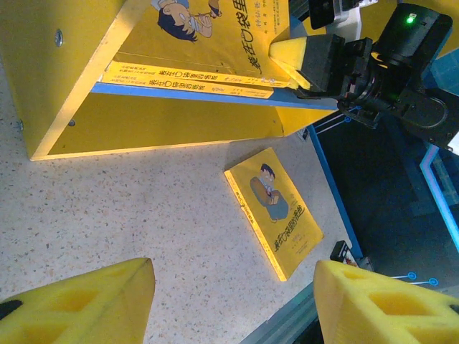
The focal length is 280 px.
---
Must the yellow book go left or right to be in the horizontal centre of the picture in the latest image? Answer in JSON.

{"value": "right"}

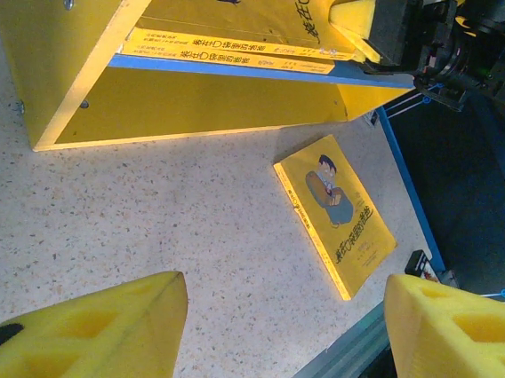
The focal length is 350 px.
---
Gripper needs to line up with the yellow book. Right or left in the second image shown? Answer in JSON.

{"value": "left"}

